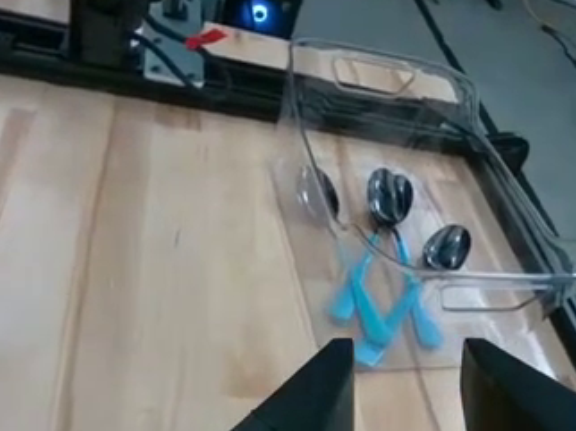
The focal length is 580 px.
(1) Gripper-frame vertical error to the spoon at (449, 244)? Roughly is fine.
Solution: Move 4 in down.
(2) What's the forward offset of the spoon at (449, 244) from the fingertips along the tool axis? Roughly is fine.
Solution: 14 in.
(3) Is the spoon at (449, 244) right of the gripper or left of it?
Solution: It's right for the spoon at (449, 244).
